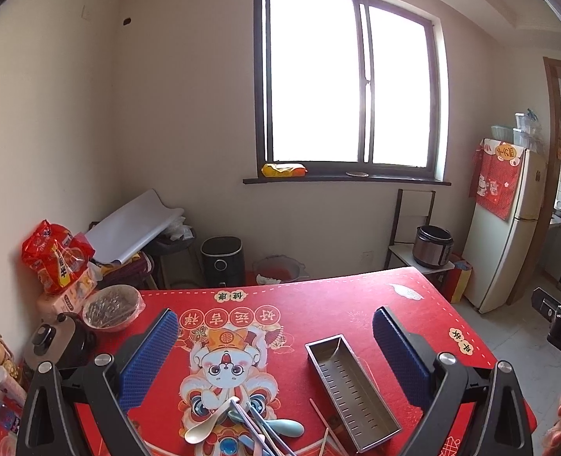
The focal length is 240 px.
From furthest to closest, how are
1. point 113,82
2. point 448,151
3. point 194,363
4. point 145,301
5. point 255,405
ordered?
1. point 448,151
2. point 113,82
3. point 145,301
4. point 194,363
5. point 255,405

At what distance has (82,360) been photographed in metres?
0.387

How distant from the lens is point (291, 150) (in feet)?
4.757

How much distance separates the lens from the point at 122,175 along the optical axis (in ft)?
3.948

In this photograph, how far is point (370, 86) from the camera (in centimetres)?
132.1

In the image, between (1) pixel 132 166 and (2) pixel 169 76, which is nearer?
(2) pixel 169 76

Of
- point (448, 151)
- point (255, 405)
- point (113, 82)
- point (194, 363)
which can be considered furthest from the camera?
point (448, 151)

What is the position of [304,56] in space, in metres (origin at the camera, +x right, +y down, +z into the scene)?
(0.153, -1.065, 1.207)

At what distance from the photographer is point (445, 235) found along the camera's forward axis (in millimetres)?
1336

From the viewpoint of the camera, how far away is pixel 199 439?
29.1 cm

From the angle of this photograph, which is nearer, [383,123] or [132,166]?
[132,166]

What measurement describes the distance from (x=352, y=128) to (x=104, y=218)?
1580 mm

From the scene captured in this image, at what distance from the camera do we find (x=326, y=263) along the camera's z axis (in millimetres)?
1637

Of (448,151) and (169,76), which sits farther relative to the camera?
(448,151)

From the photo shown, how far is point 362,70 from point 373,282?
1.340 meters

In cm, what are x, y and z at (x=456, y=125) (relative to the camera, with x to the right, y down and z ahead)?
(136.1, -80.9, 136.7)

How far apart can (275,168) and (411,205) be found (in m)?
1.014

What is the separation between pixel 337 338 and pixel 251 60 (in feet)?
4.464

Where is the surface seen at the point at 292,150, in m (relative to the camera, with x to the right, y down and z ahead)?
(0.073, -0.486, 1.451)

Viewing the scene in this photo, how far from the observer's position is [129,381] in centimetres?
6.3

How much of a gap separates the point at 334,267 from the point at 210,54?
5.187ft

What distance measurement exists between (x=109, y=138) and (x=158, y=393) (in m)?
1.310

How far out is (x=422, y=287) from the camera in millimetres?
726
